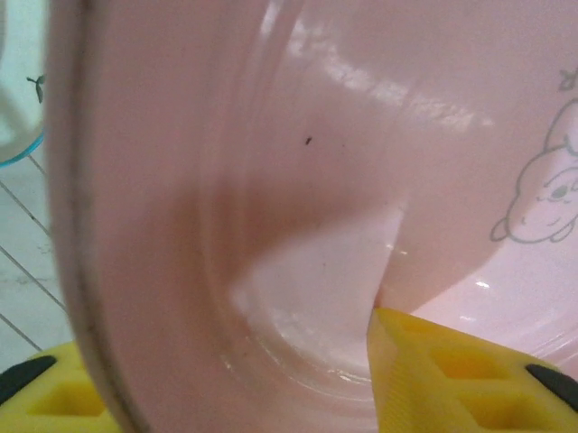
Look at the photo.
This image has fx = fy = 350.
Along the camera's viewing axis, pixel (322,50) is 0.082 m out.
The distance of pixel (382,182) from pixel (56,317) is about 0.309 m.
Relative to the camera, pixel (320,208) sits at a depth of 0.098 m.
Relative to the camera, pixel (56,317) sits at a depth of 0.294 m.
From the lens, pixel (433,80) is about 0.090 m away.
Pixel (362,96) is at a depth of 0.088 m.
